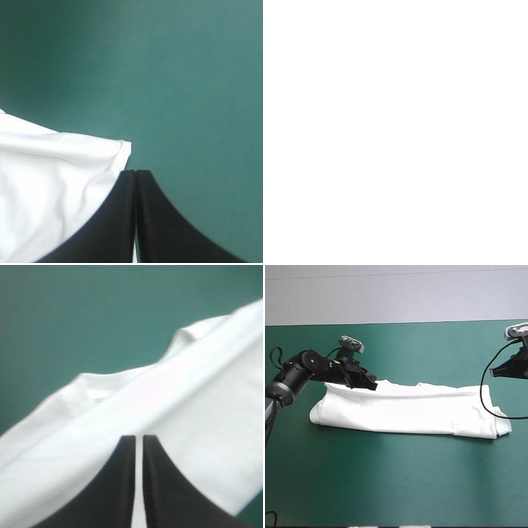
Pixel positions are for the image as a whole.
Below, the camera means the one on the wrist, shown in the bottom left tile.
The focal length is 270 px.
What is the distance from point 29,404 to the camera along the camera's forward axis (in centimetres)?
25.1

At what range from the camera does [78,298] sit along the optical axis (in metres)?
0.290

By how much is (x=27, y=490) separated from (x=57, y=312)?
0.172 metres

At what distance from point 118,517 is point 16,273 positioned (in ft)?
0.978

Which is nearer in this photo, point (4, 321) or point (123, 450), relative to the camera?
point (123, 450)

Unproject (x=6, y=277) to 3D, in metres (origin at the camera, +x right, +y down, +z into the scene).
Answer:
(-0.130, -0.124, 0.283)

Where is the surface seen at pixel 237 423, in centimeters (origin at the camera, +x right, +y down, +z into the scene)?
(11.0, 2.8, 28.2)

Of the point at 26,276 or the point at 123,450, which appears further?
the point at 26,276

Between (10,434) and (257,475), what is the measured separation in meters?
0.234

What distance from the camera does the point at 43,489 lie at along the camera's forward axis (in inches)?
8.85

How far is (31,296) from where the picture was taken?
28.2cm

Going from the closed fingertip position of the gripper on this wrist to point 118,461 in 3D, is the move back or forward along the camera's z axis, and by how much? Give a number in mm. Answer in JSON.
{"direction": "back", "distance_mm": 29}

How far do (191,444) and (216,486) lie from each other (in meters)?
0.045

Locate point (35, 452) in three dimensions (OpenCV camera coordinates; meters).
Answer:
(-0.082, 0.048, 0.239)

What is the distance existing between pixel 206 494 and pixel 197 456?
0.116 ft

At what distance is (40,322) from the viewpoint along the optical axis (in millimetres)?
275

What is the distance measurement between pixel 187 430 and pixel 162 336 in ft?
0.342

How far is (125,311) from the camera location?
29.4cm

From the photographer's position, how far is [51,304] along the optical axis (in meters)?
0.283

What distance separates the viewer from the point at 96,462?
24.3cm

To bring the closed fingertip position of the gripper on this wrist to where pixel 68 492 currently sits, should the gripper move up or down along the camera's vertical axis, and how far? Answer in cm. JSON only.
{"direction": "down", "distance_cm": 5.5}

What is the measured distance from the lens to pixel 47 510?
0.230 meters

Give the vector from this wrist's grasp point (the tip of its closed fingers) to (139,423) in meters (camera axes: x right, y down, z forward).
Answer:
(0.003, 0.000, 0.136)

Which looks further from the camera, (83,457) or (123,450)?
(83,457)

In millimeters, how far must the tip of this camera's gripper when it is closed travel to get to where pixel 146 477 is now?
24
